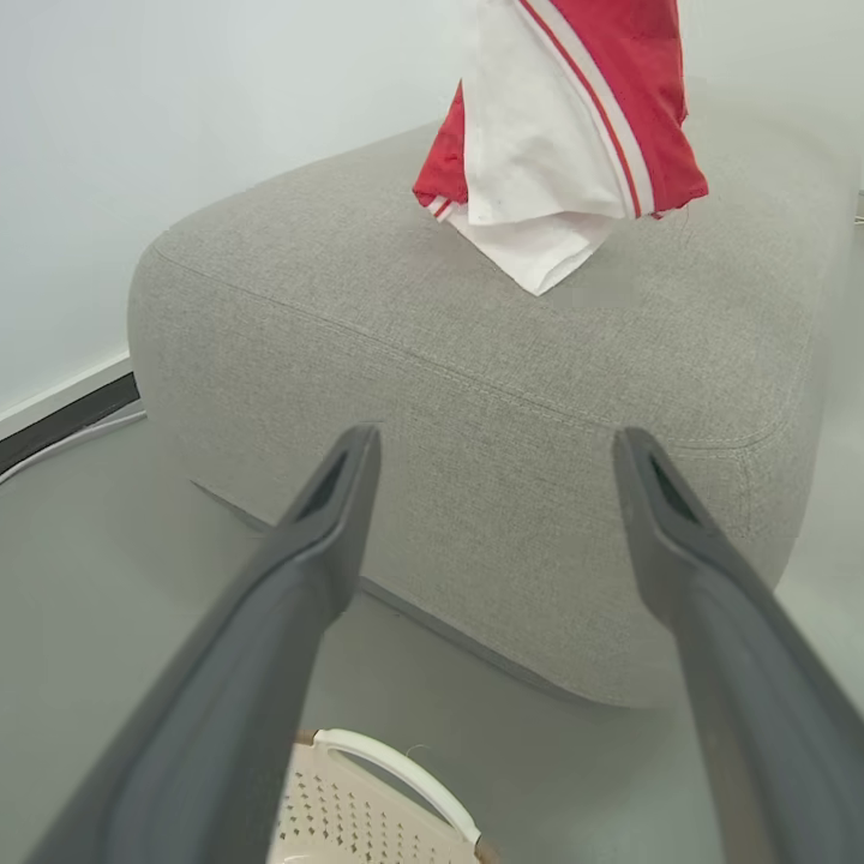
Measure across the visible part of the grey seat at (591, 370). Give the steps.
Actual size ≈ 50.0 cm
Endpoints: (194, 212), (815, 460)
Size in the image = √((815 − 194)² + (460 − 212)²) = 669 px
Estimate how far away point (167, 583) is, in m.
0.57
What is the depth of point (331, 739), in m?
0.34
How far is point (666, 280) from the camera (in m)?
0.40
